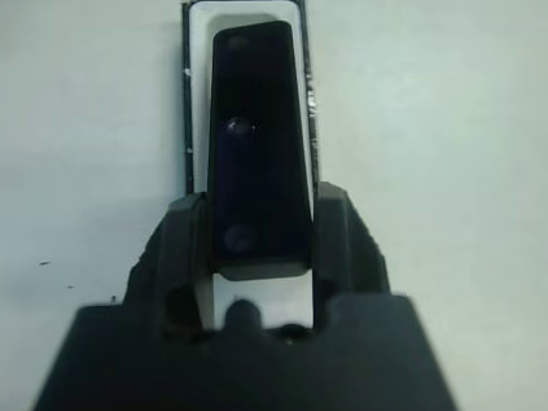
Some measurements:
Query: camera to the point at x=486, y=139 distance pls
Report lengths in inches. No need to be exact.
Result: 7 in.
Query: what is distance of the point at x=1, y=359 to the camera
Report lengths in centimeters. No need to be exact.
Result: About 14 cm from the camera.
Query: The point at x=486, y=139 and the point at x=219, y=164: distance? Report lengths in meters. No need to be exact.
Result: roughly 0.12 m
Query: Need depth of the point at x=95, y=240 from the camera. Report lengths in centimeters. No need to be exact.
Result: 15 cm from the camera.
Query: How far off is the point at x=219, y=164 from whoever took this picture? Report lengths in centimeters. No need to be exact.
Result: Roughly 13 cm from the viewpoint.
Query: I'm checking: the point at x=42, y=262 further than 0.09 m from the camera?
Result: Yes.
